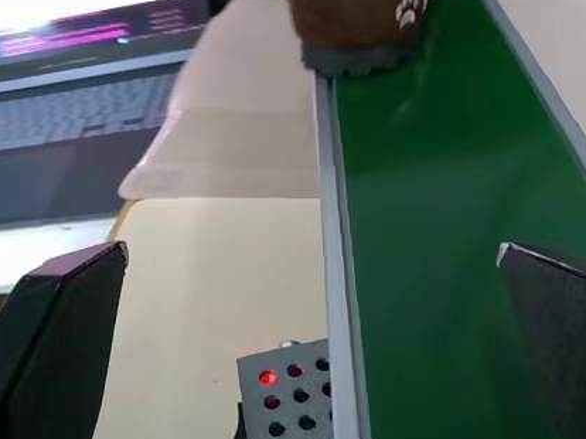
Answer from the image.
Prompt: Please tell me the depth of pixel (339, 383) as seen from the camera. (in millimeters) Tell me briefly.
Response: Close to 143 millimetres.

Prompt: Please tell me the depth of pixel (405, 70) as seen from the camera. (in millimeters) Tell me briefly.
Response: Close to 238 millimetres.

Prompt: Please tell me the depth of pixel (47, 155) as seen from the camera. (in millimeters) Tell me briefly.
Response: Close to 515 millimetres.

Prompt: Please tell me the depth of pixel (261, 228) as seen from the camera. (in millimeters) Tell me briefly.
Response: Close to 288 millimetres.

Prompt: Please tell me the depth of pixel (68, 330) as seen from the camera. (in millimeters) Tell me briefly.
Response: Close to 74 millimetres.

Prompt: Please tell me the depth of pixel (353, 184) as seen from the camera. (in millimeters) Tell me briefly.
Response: Close to 192 millimetres.

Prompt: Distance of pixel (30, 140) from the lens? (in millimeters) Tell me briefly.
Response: About 541 millimetres from the camera.

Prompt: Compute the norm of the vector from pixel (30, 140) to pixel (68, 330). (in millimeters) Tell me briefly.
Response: Best guess: 528 millimetres.

